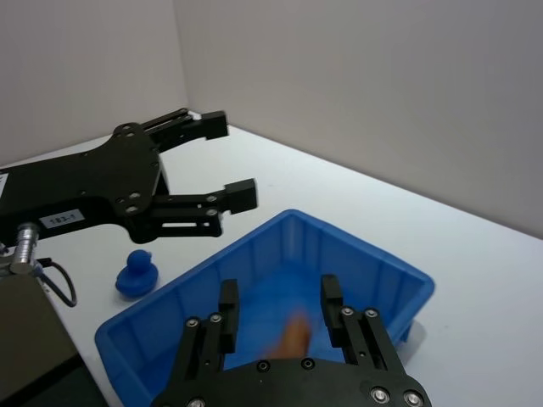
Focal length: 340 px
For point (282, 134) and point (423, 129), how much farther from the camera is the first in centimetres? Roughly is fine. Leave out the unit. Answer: 21
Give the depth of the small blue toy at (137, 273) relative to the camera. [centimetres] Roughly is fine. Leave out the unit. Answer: 38
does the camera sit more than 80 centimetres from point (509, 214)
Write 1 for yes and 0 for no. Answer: 0
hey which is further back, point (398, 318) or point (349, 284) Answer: point (349, 284)
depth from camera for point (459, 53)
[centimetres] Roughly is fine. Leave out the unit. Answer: 42
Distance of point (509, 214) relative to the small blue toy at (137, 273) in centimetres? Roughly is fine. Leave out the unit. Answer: 50
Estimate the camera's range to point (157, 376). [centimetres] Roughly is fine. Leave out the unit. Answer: 30
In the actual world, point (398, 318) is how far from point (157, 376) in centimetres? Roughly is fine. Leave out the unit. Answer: 22
